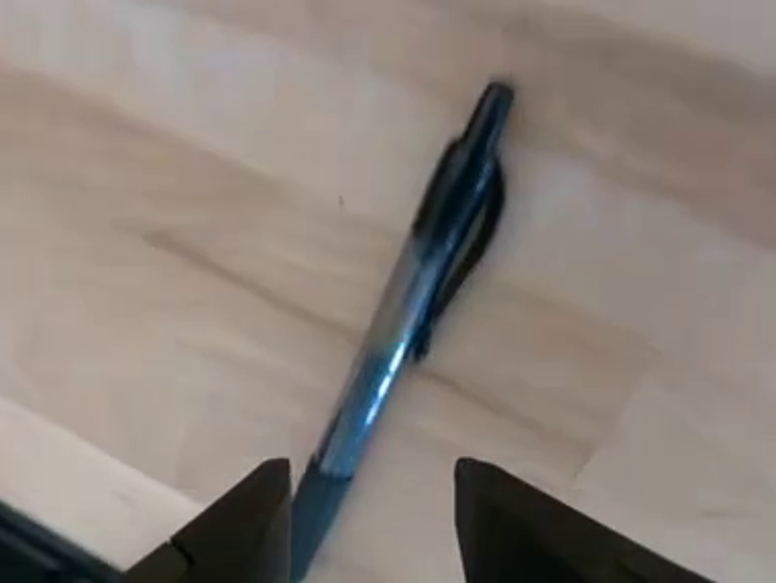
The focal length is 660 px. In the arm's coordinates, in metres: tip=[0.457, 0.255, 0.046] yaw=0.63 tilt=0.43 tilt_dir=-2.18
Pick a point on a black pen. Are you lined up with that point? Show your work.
Black pen: pixel (412, 314)
Where the gripper would land: (430, 377)
Error right in the image: about -0.004 m
Error up in the image: about 0.014 m
Image right, in the arm's axes = (cos(yaw), sin(yaw)) = (cos(0.63), sin(0.63)) = (0.808, 0.589)
Image up, in the arm's axes = (-sin(yaw), cos(yaw)) = (-0.589, 0.808)
Move = error right * image right + error up * image up = -0.004 * (0.808, 0.589) + 0.014 * (-0.589, 0.808) = (-0.011, 0.009) m
Target = tip + move = (0.457, 0.255) + (-0.011, 0.009) = (0.446, 0.264) m
Length of the move = sqrt((-0.011)^2 + 0.009^2) = 0.014 m
Lined up (within 0.02 m)? 0.014 < 0.02, so yes
